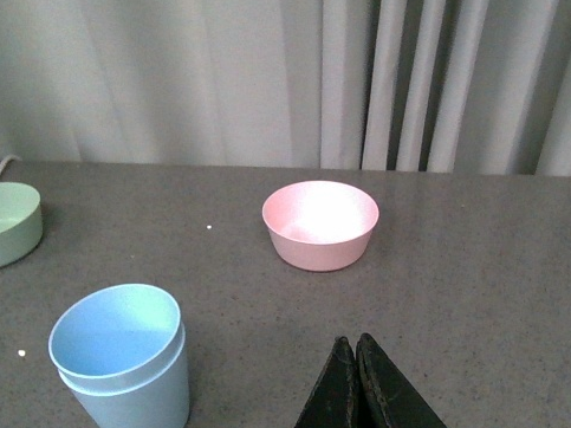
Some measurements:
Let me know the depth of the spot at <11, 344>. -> 411 mm or so.
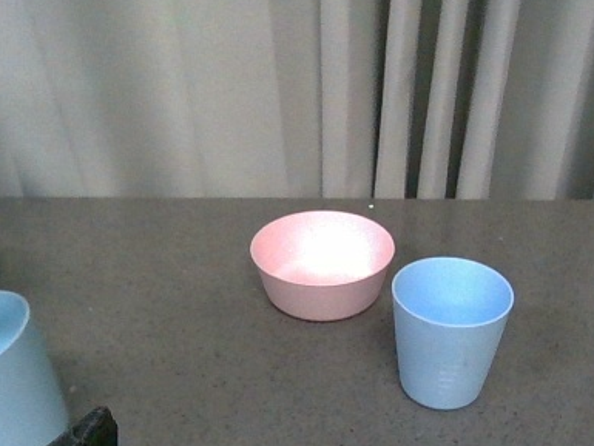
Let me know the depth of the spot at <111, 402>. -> 427 mm or so.
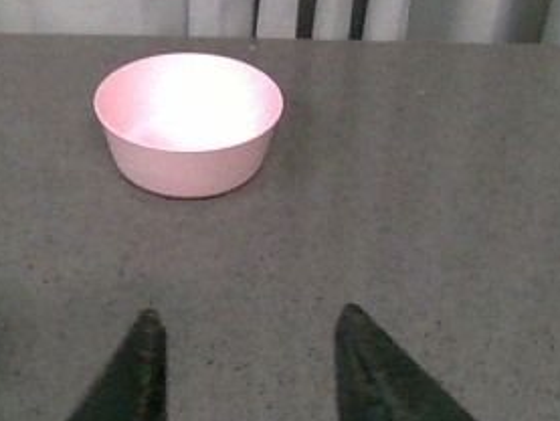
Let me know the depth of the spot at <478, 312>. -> 445 mm or so.
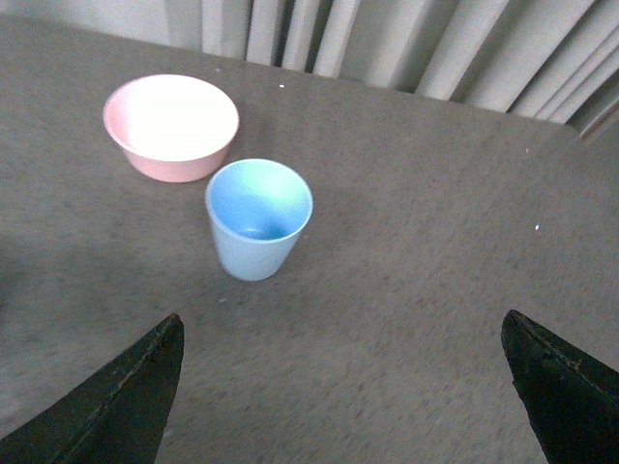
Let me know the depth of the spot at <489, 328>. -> 360 mm or so.
